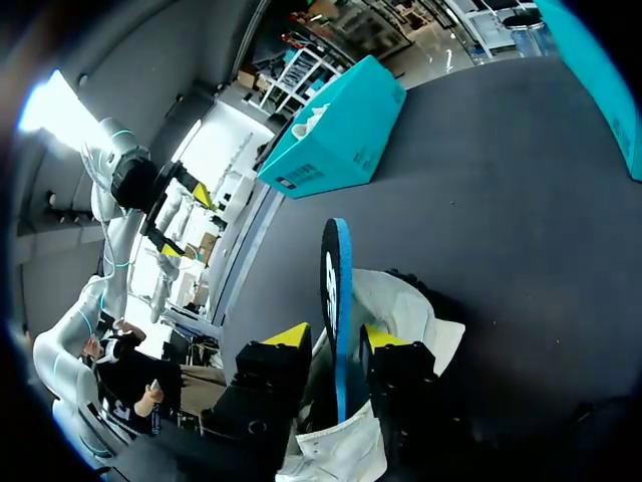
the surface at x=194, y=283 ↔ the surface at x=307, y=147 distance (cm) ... 449
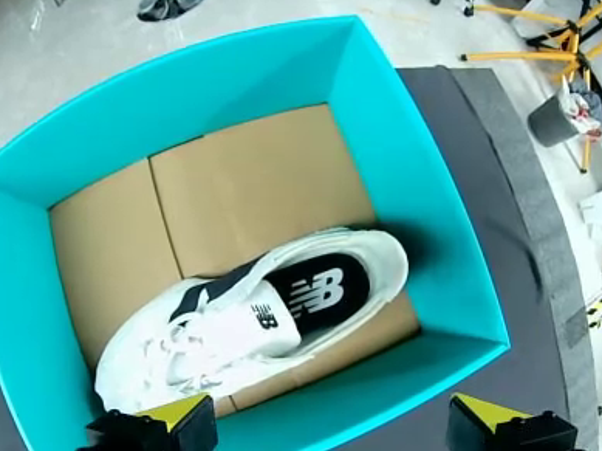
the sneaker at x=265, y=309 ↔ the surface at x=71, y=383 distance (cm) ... 22
